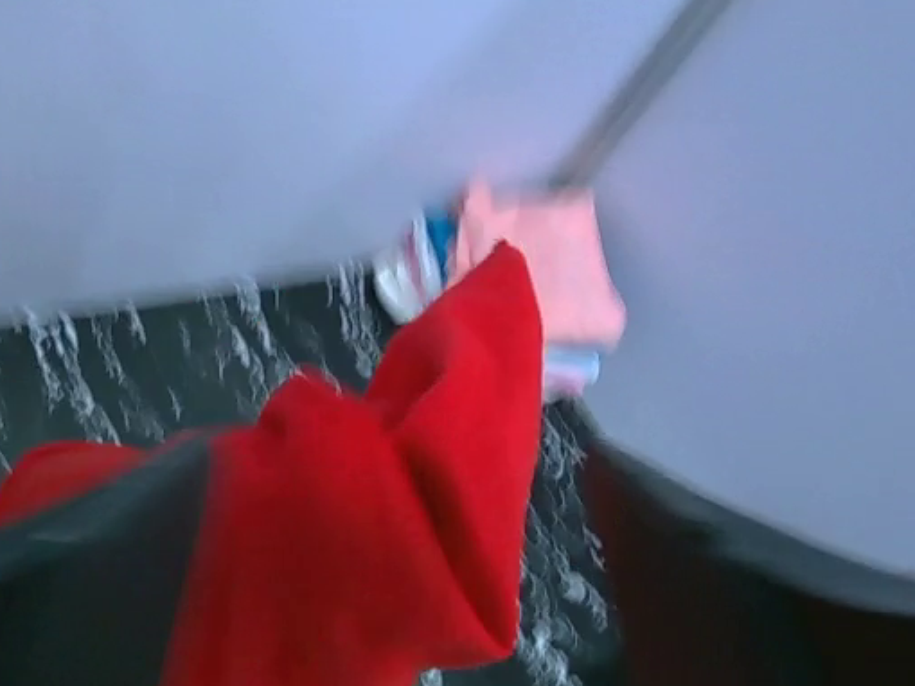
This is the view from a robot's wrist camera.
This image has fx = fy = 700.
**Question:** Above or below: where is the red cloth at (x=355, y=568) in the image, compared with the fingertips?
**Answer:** below

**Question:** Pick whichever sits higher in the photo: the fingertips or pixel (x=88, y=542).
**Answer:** the fingertips

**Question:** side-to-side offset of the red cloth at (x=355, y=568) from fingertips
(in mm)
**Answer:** left by 7 mm

